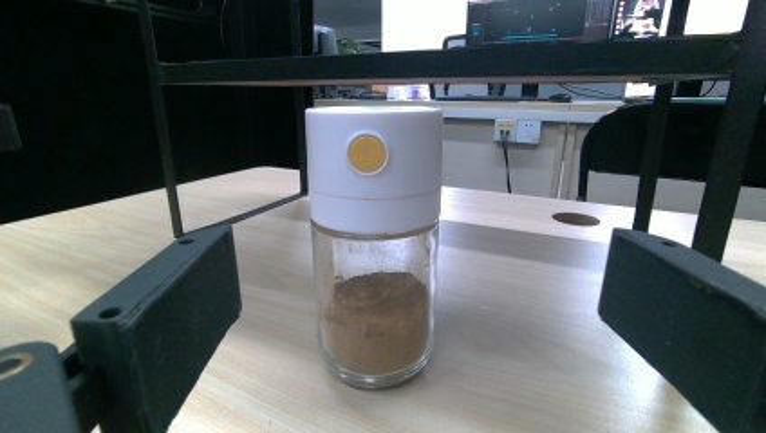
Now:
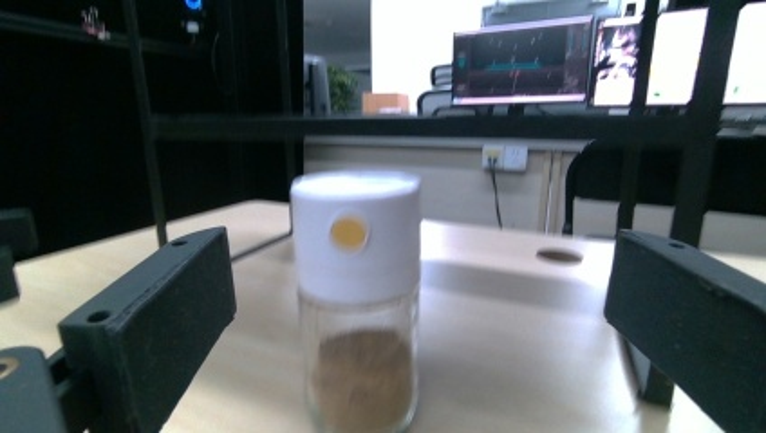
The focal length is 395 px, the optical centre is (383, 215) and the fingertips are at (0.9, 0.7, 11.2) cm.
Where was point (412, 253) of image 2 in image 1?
[433, 182]
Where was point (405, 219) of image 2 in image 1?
[427, 141]
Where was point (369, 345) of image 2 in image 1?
[385, 281]
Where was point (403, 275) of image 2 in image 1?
[423, 202]
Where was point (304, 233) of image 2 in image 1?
[318, 154]
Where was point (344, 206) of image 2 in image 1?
[362, 125]
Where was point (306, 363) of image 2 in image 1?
[319, 301]
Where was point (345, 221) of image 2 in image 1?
[364, 140]
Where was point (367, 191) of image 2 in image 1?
[387, 111]
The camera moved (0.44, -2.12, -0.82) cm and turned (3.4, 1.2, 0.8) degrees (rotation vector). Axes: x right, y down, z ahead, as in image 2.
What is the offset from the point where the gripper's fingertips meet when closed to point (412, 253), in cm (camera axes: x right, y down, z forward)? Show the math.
In image 1: (433, 182)
Lens distortion: small
Corrected for the turn = (433, 182) rotated by (-3.4, -1.2, -0.8) degrees = (424, 205)
Parallax in y = 205 - 253 = -48 px
Pixels from centre = 205 - 215 = -10 px
Depth = (focal length * move down - pixels from centre * move ahead) / parallax = (395 * (-2.12) - (-10) * (-0.82)) / (-48) = (-837.4 - 8.2) / (-48) = -845.6 / (-48) = 17.6 cm
Right of the camera = (x - centre x) * depth / focal length = (412 - 383) * 17.6 / 395 = 1.3 cm
Down from the camera = (y - centre y) * depth / focal length = (253 - 215) * 17.6 / 395 = 1.7 cm
From the fingertips = (right, down, depth) - fingertips = (1.3, 1.7, 17.6) - (0.9, 0.7, 11.2) = (0.4, 1.0, 6.4) cm
Would the fingertips close on that exact spot? no
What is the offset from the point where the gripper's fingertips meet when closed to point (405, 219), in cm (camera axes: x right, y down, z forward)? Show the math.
In image 1: (427, 141)
Lens distortion: small
Corrected for the turn = (427, 141) rotated by (-3.4, -1.2, -0.8) degrees = (417, 165)
Parallax in y = 165 - 219 = -54 px
Pixels from centre = 165 - 215 = -50 px
Depth = (focal length * move down - pixels from centre * move ahead) / parallax = (395 * (-2.12) - (-50) * (-0.82)) / (-54) = (-837.4 - 41) / (-54) = -878.4 / (-54) = 16.3 cm
Right of the camera = (x - centre x) * depth / focal length = (405 - 383) * 16.3 / 395 = 0.9 cm
Down from the camera = (y - centre y) * depth / focal length = (219 - 215) * 16.3 / 395 = 0.2 cm
From the fingertips = (right, down, depth) - fingertips = (0.9, 0.2, 16.3) - (0.9, 0.7, 11.2) = (0.0, -0.5, 5.1) cm
Would the fingertips close on that exact spot? no
